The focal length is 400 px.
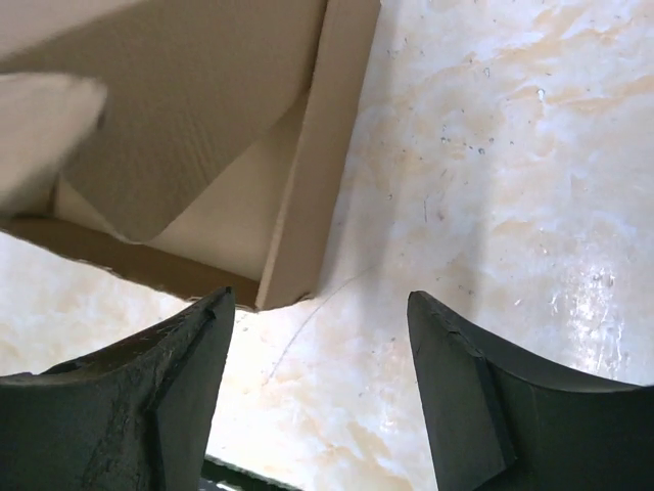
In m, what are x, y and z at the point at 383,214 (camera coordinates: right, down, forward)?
(0.033, -0.020, 0.233)

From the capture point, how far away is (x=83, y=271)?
32.4 cm

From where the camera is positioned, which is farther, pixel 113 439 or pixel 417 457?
pixel 417 457

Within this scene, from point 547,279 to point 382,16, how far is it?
0.575 ft

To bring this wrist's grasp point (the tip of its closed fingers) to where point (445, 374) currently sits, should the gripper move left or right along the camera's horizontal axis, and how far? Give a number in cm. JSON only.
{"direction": "right", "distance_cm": 3.5}

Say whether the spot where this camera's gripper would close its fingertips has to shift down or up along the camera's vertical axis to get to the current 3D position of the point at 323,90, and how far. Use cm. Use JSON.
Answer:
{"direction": "up", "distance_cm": 9.6}

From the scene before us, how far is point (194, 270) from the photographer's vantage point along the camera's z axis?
265 millimetres

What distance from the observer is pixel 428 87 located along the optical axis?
0.738 feet

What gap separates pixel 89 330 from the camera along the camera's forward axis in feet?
1.050

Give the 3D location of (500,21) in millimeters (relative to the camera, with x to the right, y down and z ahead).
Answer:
(93, -121, 212)

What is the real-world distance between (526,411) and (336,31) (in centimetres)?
18.1

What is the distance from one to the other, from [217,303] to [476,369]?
0.264ft

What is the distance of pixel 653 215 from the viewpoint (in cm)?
18.6

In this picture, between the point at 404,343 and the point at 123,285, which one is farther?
the point at 123,285

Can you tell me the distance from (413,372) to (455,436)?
132 mm

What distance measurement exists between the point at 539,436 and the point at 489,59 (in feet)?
0.684

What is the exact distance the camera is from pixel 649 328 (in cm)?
18.6

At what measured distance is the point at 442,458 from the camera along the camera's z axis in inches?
4.18

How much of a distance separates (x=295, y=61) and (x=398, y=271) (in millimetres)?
122

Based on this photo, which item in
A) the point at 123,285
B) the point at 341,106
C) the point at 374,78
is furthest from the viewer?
the point at 123,285

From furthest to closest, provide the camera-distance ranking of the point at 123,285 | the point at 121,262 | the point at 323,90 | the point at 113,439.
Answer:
the point at 123,285 → the point at 121,262 → the point at 323,90 → the point at 113,439

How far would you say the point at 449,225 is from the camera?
0.220 metres

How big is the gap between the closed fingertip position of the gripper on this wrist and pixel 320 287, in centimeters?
9.8

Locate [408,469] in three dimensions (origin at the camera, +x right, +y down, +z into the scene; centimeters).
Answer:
(4.6, 12.5, 22.6)

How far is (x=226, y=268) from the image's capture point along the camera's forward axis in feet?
0.891

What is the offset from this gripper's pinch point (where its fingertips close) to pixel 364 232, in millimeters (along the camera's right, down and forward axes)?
(26, -30, 89)
